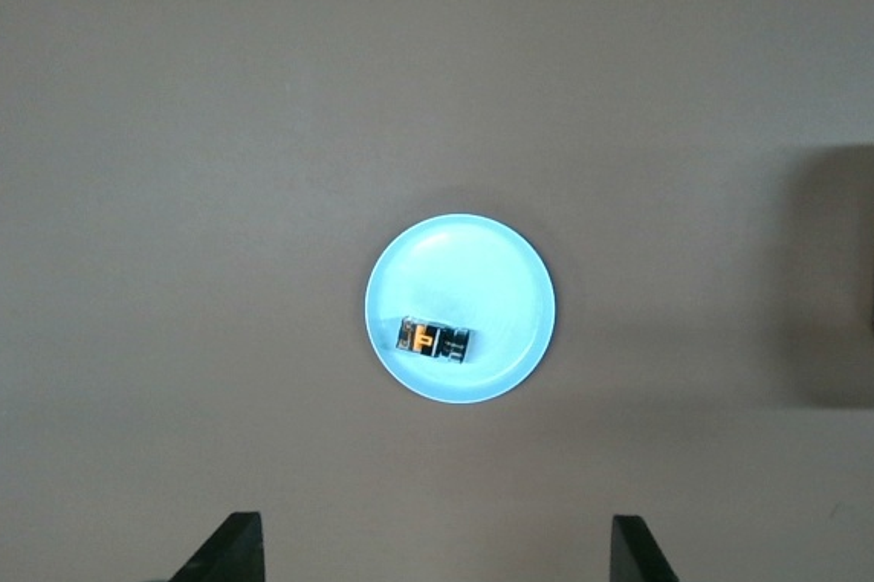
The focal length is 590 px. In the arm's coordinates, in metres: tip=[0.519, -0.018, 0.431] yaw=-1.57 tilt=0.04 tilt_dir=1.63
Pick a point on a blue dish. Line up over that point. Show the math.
Blue dish: at (460, 271)
Going straight down, the gripper lands at: (481, 347)
Error right in the image ≈ -0.019 m
Error up in the image ≈ 0.077 m
Image right, in the arm's axes = (cos(yaw), sin(yaw)) = (cos(-1.57), sin(-1.57)) = (0.001, -1.000)
Image up, in the arm's axes = (-sin(yaw), cos(yaw)) = (1.000, 0.001)
Move = error right × image right + error up × image up = -0.019 × (0.001, -1.000) + 0.077 × (1.000, 0.001) = (0.077, 0.019) m
Goal = tip + move = (0.519, -0.018) + (0.077, 0.019) = (0.596, 0.001) m
Length of the move = √(0.077² + 0.019²) = 0.079 m
Lined up before the move (within 0.02 m)? 0.079 ≥ 0.02, so no
